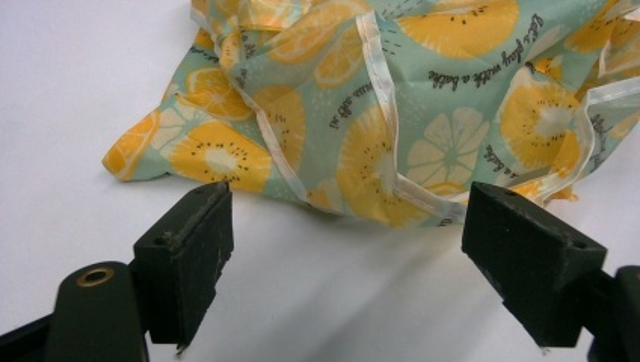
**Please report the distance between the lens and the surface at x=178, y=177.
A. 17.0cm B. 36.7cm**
A

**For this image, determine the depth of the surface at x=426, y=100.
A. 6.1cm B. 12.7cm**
B

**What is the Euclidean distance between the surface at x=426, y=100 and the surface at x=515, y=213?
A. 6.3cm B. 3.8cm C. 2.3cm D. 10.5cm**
A

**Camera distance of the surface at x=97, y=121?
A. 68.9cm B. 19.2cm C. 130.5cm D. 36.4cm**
B

